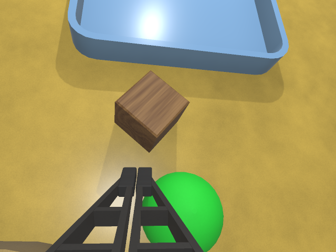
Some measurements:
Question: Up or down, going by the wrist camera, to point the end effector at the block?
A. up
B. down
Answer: A. up

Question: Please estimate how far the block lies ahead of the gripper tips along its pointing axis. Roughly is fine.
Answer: 0.03 m

